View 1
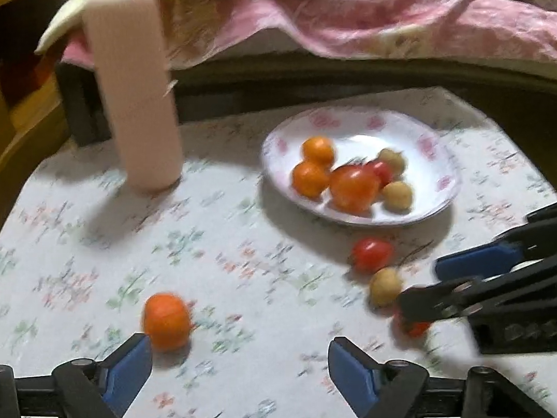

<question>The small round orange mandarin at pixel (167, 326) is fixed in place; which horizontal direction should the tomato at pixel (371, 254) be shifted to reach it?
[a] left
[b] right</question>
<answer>[a] left</answer>
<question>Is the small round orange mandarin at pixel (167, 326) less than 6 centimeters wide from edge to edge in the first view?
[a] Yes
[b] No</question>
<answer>[a] Yes</answer>
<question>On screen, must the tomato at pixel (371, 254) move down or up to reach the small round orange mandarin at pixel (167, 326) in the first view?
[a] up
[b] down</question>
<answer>[b] down</answer>
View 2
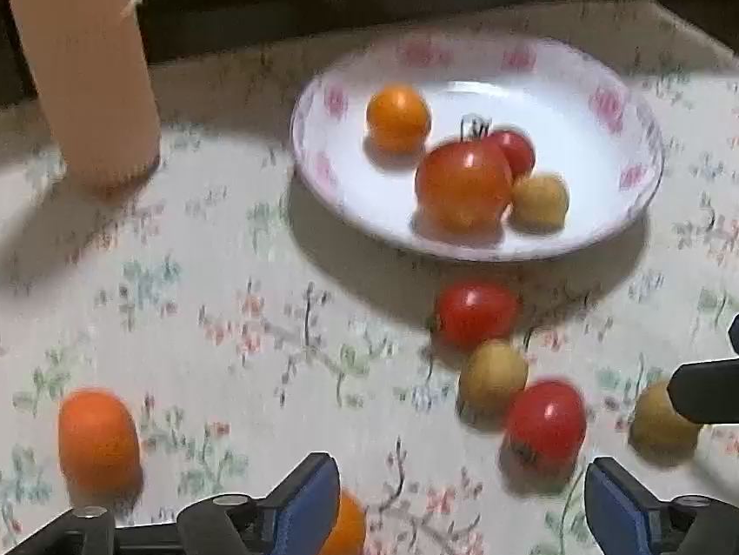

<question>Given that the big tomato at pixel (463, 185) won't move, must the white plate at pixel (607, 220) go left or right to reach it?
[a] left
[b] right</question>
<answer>[a] left</answer>
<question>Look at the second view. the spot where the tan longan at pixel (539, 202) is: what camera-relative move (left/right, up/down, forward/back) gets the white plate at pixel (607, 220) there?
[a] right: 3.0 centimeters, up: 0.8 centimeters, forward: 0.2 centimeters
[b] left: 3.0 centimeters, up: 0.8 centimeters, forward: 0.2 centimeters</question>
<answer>[b] left: 3.0 centimeters, up: 0.8 centimeters, forward: 0.2 centimeters</answer>
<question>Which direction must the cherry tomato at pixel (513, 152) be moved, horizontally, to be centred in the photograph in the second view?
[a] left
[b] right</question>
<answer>[a] left</answer>
